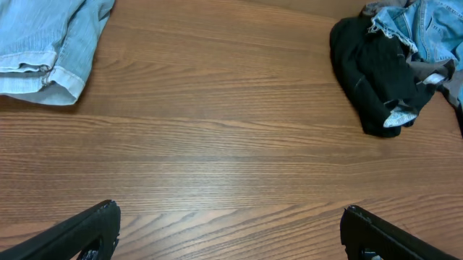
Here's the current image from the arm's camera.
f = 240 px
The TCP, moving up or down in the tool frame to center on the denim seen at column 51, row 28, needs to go fifty-seven millimetres up.
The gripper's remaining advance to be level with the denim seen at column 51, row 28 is three hundred thirteen millimetres.
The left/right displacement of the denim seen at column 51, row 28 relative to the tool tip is two hundred seventy-five millimetres to the left.
